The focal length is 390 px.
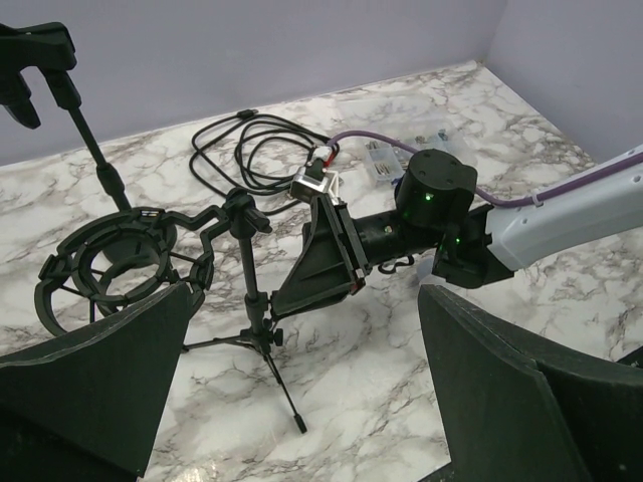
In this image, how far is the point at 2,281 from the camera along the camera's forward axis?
0.547m

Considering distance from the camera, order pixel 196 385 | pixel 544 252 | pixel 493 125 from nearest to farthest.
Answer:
pixel 544 252 < pixel 196 385 < pixel 493 125

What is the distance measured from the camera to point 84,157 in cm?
69.7

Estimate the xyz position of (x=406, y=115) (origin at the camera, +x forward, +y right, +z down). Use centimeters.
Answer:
(83.9, 17.6, -27.8)

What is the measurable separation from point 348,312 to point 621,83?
70.4 centimetres

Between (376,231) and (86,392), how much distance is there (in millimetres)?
352

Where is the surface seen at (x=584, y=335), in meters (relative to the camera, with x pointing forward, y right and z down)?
(0.573, 0.382, 0.133)

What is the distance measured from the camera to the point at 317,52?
78.7cm

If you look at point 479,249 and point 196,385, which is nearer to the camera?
point 479,249

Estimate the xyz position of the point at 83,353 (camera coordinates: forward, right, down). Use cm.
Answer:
(8.3, -5.2, 2.3)

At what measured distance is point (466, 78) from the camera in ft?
3.094

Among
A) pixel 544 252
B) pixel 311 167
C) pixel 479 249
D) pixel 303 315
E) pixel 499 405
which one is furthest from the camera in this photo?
pixel 303 315

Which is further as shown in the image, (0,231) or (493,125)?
(493,125)

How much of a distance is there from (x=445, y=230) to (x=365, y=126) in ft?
1.535

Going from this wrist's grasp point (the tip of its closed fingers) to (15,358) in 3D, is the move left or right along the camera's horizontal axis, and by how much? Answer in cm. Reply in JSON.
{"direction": "left", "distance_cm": 5.8}

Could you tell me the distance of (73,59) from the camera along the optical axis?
0.370 meters

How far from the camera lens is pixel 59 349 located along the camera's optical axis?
85mm

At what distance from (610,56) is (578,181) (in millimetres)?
616

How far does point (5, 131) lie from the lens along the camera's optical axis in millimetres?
641

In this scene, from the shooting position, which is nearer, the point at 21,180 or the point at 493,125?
the point at 21,180

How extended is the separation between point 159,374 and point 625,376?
0.116 m

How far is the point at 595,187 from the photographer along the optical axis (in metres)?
0.324

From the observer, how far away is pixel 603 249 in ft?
2.197

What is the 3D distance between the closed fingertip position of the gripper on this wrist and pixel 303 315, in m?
0.415

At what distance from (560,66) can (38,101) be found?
3.329ft

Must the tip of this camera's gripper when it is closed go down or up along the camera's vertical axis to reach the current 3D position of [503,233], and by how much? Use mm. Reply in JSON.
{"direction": "up", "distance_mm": 31}

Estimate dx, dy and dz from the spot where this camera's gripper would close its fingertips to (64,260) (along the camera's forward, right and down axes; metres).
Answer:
(0.086, -0.150, -0.010)
